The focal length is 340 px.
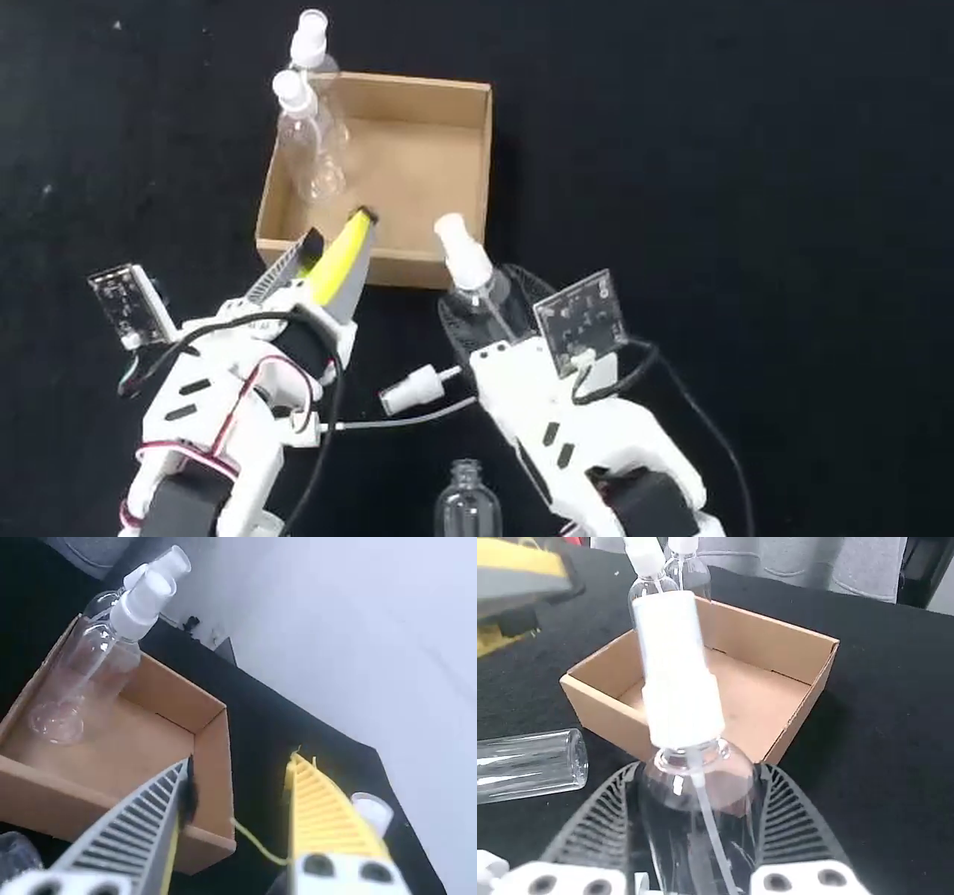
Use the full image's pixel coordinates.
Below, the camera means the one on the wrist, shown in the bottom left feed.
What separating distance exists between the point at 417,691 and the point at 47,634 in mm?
735

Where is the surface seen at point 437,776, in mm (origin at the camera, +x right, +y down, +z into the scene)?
(413, 127, 676)

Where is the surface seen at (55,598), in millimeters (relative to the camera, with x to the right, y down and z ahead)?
(-188, -122, 366)

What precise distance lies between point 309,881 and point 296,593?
4.111 ft

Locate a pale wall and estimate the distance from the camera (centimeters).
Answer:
[358,626], 94.6 centimeters

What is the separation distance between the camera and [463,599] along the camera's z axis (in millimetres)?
730

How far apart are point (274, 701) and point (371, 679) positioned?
16.39 inches

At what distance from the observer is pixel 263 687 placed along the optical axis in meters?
0.572

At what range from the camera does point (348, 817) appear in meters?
0.094

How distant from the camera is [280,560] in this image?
1353mm

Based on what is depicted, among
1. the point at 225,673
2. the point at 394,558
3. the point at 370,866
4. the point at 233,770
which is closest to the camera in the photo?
the point at 370,866

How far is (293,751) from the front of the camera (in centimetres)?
49.9

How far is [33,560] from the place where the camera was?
0.380 meters

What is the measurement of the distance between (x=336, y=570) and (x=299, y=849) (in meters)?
1.152

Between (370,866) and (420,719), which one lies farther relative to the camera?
(420,719)

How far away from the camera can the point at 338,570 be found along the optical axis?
42.23 inches

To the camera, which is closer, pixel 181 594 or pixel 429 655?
pixel 429 655

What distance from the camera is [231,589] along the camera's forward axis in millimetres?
1624
